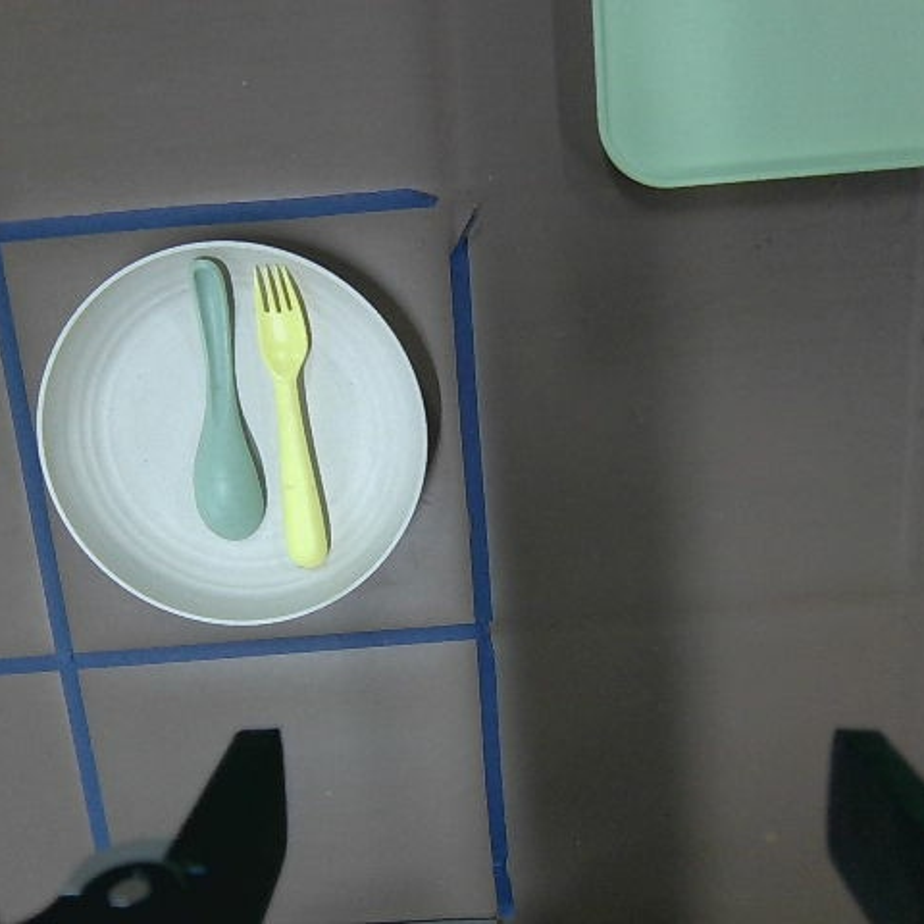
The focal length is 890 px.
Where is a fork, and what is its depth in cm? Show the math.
Position in the image: (280, 307)
Edges: (274, 266), (315, 567)
Size in the image = √((315 - 274)² + (567 - 266)²) = 304 px
True size ≈ 16.3 cm
Distance from the camera = focal length × true size / size in the image = 890 × 16.3 / 304 = 47.7 cm
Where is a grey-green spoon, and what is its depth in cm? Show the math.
Position in the image: (230, 491)
Edges: (228, 285), (230, 537)
Size in the image = √((230 - 228)² + (537 - 285)²) = 252 px
True size ≈ 13.5 cm
Distance from the camera = focal length × true size / size in the image = 890 × 13.5 / 252 = 47.7 cm
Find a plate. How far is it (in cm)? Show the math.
Position in the image: (122, 395)
Edges: (144, 258), (319, 607)
Size in the image = √((319 - 144)² + (607 - 258)²) = 390 px
True size ≈ 20.4 cm
Distance from the camera = focal length × true size / size in the image = 890 × 20.4 / 390 = 46.6 cm
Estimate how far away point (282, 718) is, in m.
0.522
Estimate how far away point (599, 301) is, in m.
0.467
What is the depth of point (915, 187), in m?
0.456
